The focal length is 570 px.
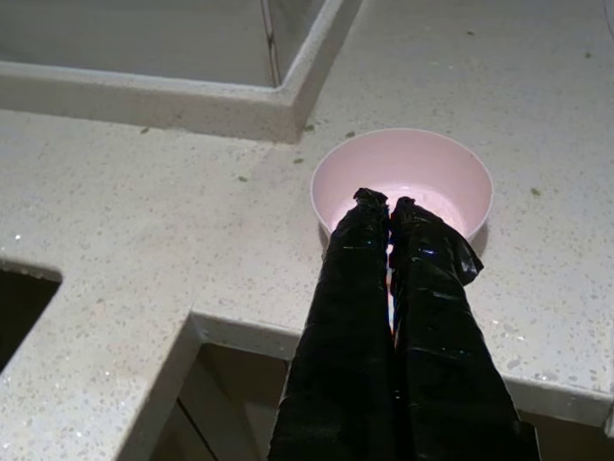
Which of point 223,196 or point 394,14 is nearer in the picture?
point 223,196

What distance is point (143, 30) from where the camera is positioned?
0.478m

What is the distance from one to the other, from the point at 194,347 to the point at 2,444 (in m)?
0.130

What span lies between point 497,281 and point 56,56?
422mm

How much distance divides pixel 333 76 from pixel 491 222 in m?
0.231

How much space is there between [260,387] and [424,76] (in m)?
0.328

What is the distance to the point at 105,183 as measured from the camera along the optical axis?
490 millimetres

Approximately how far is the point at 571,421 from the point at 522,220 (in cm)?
14.7

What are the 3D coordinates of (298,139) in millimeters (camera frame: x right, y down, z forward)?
(-7, -78, 504)

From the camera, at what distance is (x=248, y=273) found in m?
0.414

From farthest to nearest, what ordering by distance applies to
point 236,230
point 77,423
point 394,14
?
point 394,14 > point 236,230 > point 77,423

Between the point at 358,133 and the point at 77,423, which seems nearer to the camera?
the point at 77,423

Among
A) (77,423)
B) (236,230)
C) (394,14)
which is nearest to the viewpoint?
(77,423)

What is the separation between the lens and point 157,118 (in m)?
0.524

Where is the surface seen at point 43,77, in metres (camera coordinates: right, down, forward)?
(-0.236, -0.136, 0.533)

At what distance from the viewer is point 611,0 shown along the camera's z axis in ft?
2.006

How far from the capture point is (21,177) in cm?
50.7

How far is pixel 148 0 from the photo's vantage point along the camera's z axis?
454mm

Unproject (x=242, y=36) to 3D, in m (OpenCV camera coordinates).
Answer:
(-0.049, -0.149, 0.456)

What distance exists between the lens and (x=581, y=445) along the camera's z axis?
37.8 cm

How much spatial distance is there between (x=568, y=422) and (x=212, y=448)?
278mm

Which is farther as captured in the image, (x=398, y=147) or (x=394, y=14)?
(x=394, y=14)

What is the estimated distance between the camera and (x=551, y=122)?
494mm
